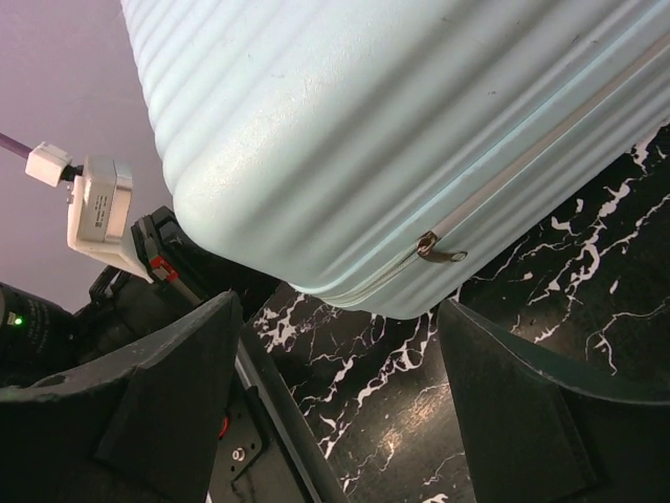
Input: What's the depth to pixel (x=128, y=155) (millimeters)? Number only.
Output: 585
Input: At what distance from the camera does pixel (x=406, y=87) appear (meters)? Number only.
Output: 0.166
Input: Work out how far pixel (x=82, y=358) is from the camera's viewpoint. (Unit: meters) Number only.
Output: 0.274
